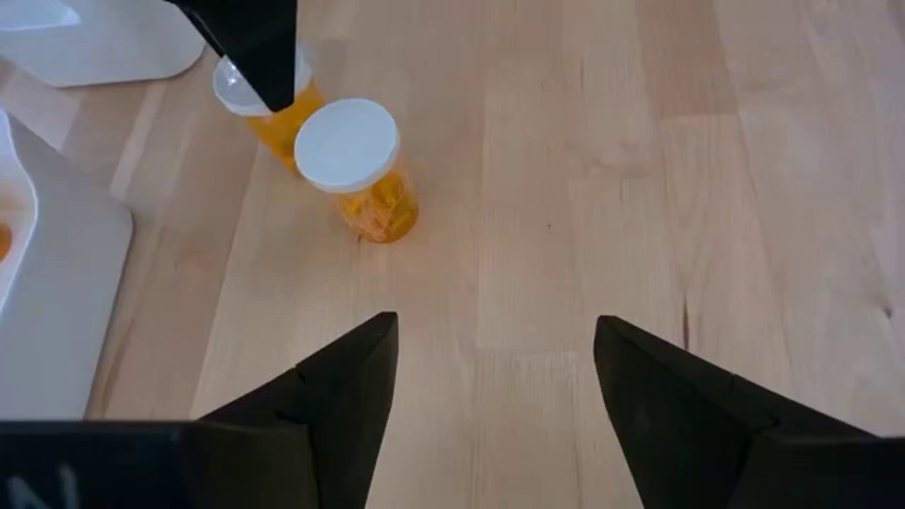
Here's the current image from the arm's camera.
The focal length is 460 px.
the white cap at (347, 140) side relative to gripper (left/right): Left.
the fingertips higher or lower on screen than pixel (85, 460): Higher.
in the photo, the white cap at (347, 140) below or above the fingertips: Above.
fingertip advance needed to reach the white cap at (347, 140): 104 millimeters.
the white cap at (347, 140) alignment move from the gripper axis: Left by 57 millimeters / up by 36 millimeters.
